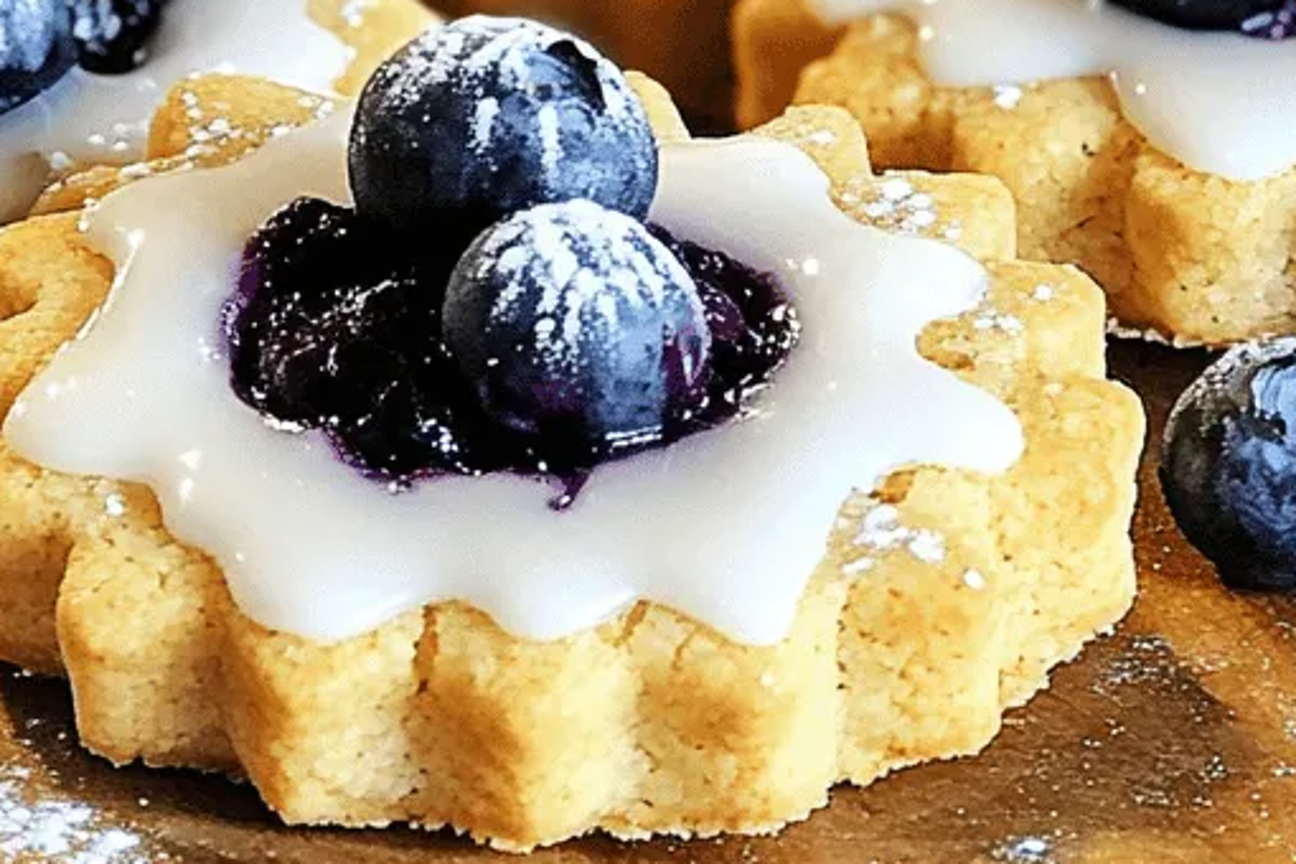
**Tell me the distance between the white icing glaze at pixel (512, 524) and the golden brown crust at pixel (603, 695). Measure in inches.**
0.4 inches

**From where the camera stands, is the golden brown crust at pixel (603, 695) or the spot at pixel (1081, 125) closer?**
the golden brown crust at pixel (603, 695)

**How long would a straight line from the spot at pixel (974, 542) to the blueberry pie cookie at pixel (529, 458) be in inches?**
1.0 inches

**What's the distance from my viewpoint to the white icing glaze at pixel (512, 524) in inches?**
12.2 inches

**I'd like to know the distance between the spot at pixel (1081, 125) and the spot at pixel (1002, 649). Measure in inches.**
1.8 inches

